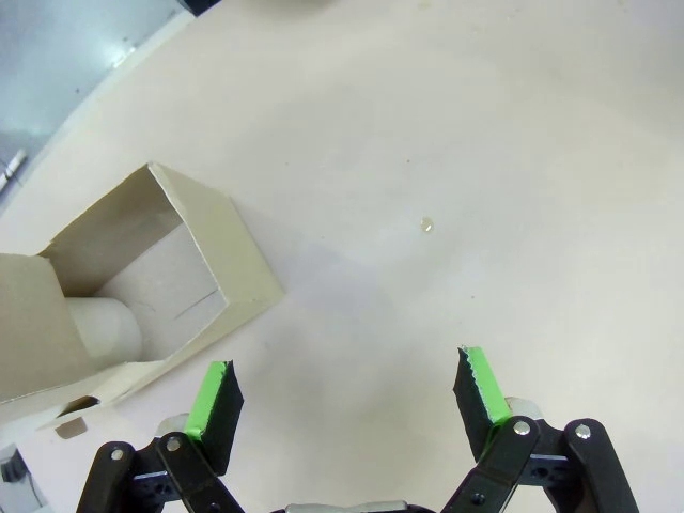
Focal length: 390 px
How far is the point at (611, 37) from me, looking through this camera?
roughly 22.5 cm
Range to the point at (643, 133)?
roughly 21.8 cm
Estimate depth: the point at (499, 279).
roughly 22.7 cm
What depth would a depth sensor at the camera report for the point at (268, 196)?
roughly 25.1 cm
the point at (309, 288) further than 50 cm from cam
no
What's the straight distance from the point at (309, 288) over to the point at (499, 279)?
roughly 12.0 cm
What depth does the camera see the point at (346, 442) at?
roughly 23.2 cm
Say how far the point at (268, 196) is from the point at (346, 442).
roughly 17.0 cm
